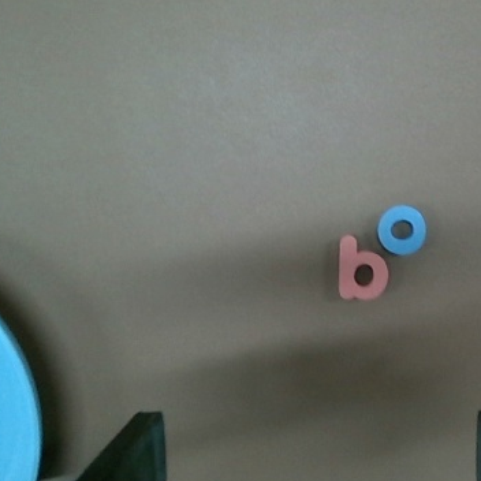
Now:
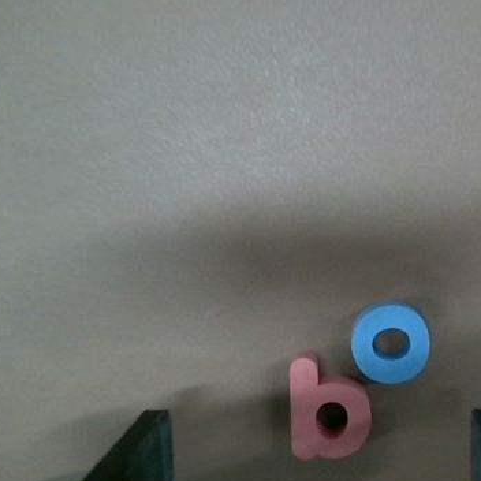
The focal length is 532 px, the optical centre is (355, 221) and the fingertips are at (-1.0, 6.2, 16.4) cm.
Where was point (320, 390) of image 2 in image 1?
[358, 256]
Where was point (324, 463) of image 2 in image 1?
[359, 302]
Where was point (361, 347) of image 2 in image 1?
[383, 231]
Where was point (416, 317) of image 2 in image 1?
[417, 214]
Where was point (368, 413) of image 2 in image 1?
[386, 272]
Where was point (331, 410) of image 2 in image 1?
[364, 268]
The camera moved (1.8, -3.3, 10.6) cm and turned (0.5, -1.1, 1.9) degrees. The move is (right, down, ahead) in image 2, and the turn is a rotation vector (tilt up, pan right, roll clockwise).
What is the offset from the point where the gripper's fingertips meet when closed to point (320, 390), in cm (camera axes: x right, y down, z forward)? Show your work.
Match in image 1: (358, 256)
Lens distortion: small
With the camera's turn undone = (358, 256) rotated by (-0.5, 1.1, -1.9) degrees = (369, 260)
Shift in y = 260 - 390 = -130 px
Pixels from centre = 260 - 221 = 39 px
Depth = (focal length * move down - pixels from centre * move ahead) / shift = (532 * (-3.3) - 39 * 10.6) / (-130) = (-1755.6 - 413.4) / (-130) = -2169 / (-130) = 16.7 cm
Right of the camera = (x - centre x) * depth / focal length = (320 - 355) * 16.7 / 532 = -1.1 cm
Down from the camera = (y - centre y) * depth / focal length = (390 - 221) * 16.7 / 532 = 5.3 cm
Offset = (right, down, depth) - fingertips = (-1.1, 5.3, 16.7) - (-1.0, 6.2, 16.4) = (-0.1, -0.9, 0.3) cm
Between the fingers? yes
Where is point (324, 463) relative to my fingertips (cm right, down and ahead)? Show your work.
Match in image 1: (359, 302)
Lens distortion: small
With the camera's turn undone = (359, 302) rotated by (-0.5, 1.1, -1.9) degrees = (372, 306)
Shift in y = 306 - 463 = -157 px
Pixels from centre = 306 - 221 = 85 px
Depth = (focal length * move down - pixels from centre * move ahead) / shift = (532 * (-3.3) - 85 * 10.6) / (-157) = (-1755.6 - 901) / (-157) = -2656.6 / (-157) = 16.9 cm
Right of the camera = (x - centre x) * depth / focal length = (324 - 355) * 16.9 / 532 = -1.0 cm
Down from the camera = (y - centre y) * depth / focal length = (463 - 221) * 16.9 / 532 = 7.7 cm
Offset = (right, down, depth) - fingertips = (-1.0, 7.7, 16.9) - (-1.0, 6.2, 16.4) = (0.0, 1.5, 0.5) cm
Between the fingers? maybe
